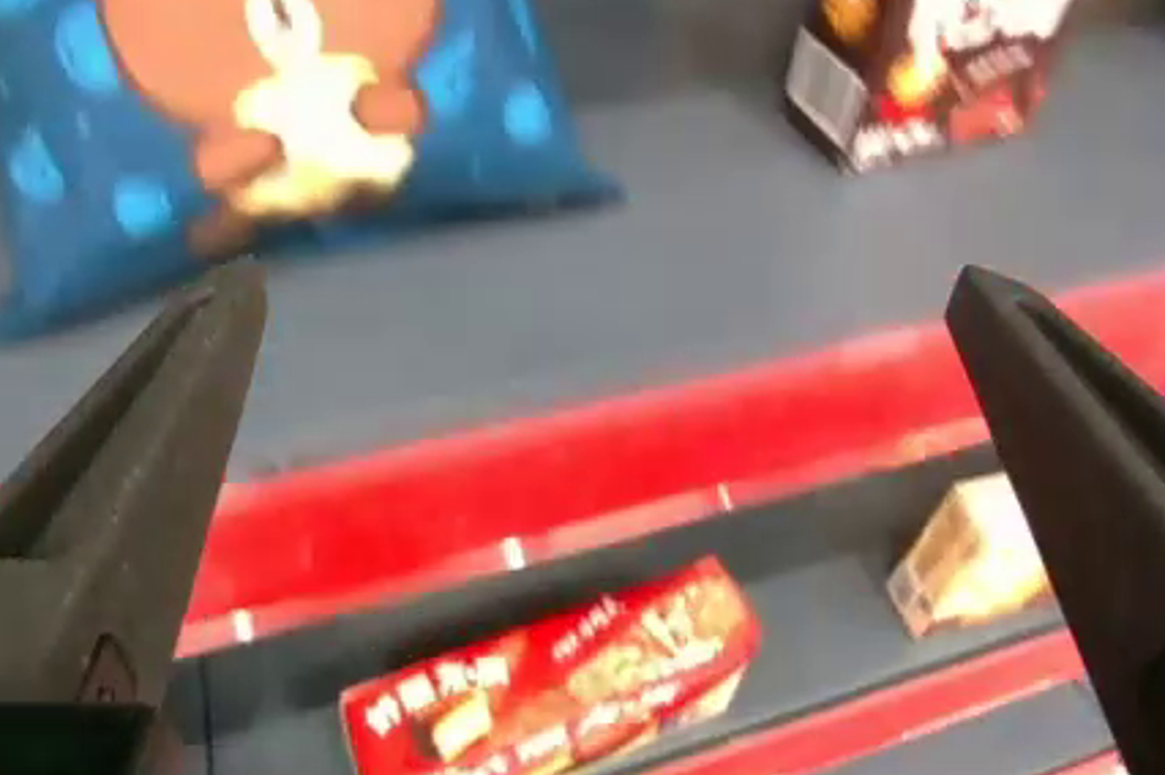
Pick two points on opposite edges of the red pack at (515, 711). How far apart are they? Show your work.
Physical size ≈ 23.4 cm
Endpoints: (359, 769), (757, 624)
Size in the image = √((757 - 359)² + (769 - 624)²) = 424 px
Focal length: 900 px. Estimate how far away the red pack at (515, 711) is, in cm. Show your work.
Distance from the camera = focal length × physical size / size in the image = 900 × 23.4 / 424 = 49.7 cm
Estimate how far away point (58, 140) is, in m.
0.224
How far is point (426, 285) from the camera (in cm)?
28.3
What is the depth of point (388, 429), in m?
0.247
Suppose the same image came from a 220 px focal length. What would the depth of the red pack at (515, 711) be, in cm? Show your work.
Distance from the camera = focal length × physical size / size in the image = 220 × 23.4 / 424 = 12.1 cm
